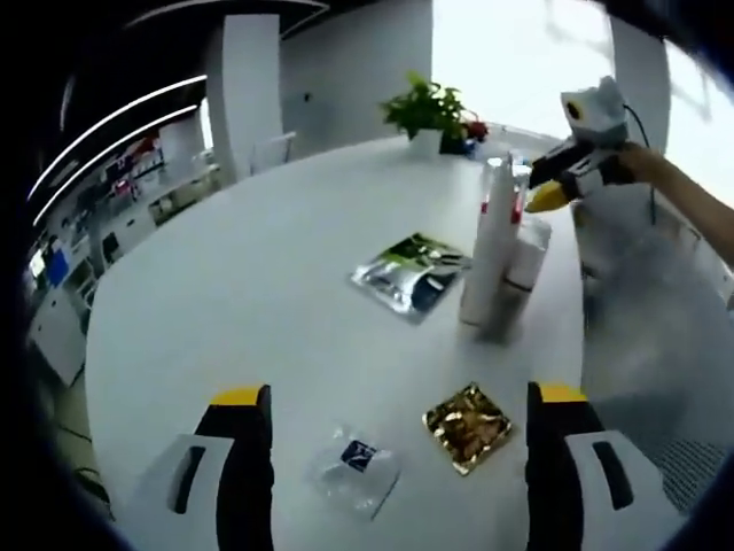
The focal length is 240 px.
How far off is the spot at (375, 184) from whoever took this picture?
24.3 inches
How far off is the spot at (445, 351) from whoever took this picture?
9.0 inches
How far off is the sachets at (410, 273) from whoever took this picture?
12.6 inches
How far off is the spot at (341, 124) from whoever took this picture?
91.4 inches
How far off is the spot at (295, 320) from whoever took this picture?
10.4 inches
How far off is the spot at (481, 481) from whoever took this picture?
5.2 inches
